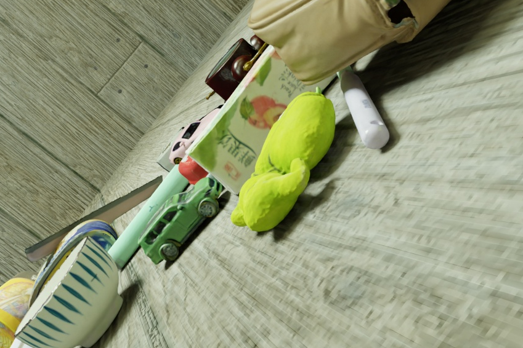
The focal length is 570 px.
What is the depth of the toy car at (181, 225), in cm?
48.7
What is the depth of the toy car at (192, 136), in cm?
76.7
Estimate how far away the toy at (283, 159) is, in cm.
34.1
